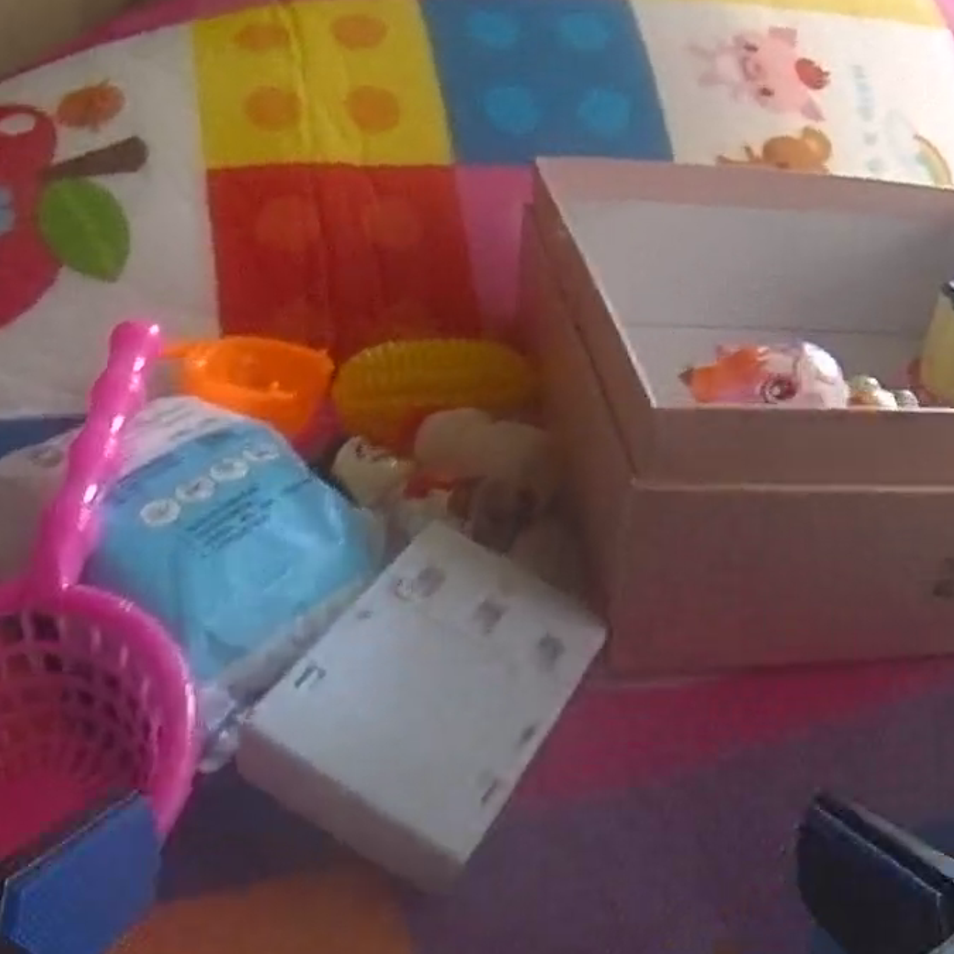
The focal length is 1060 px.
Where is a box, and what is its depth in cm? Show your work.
Pixel: (402, 731)
Endpoints: (323, 636), (527, 765)
Size in the image = sqrt((527 - 323)^2 + (765 - 636)^2) = 241 px
True size: about 4.6 cm
Depth = focal length * true size / size in the image = 1060 * 4.6 / 241 = 20.2 cm
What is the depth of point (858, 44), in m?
0.467
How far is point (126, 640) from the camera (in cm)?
19.6
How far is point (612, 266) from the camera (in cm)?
37.8
